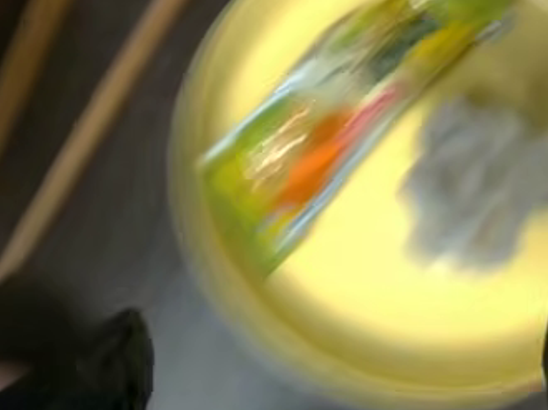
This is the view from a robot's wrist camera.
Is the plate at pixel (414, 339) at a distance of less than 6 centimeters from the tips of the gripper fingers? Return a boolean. false
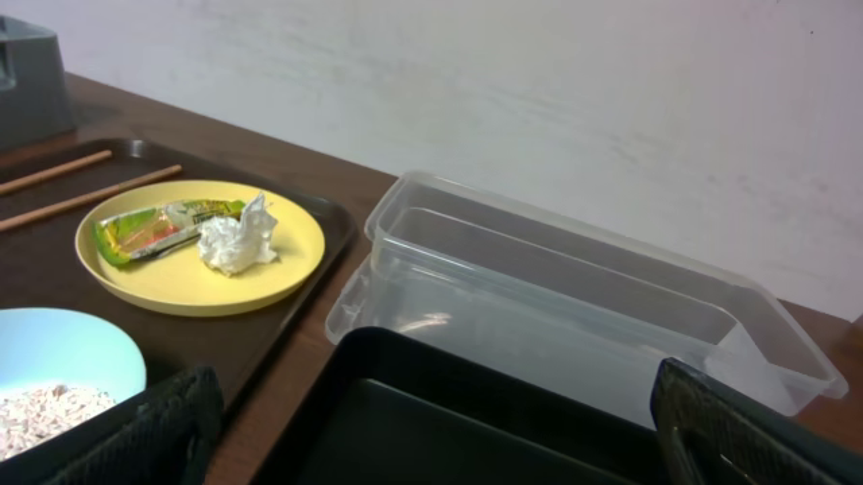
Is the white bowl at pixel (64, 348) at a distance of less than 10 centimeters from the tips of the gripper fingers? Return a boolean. false
